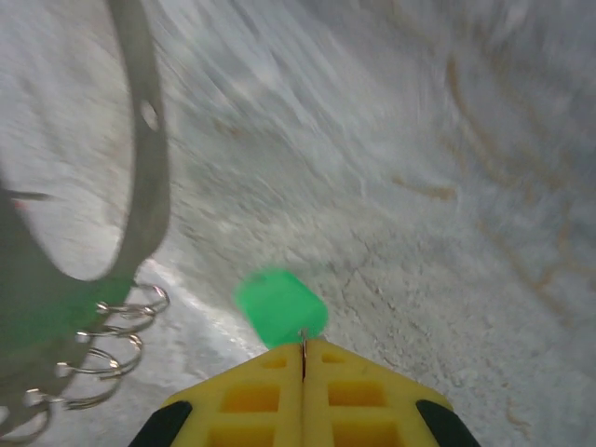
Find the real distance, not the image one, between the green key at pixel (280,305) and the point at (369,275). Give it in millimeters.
35
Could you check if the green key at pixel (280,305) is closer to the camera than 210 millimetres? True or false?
True
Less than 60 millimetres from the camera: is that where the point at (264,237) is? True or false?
False
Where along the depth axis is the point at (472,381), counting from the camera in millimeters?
132
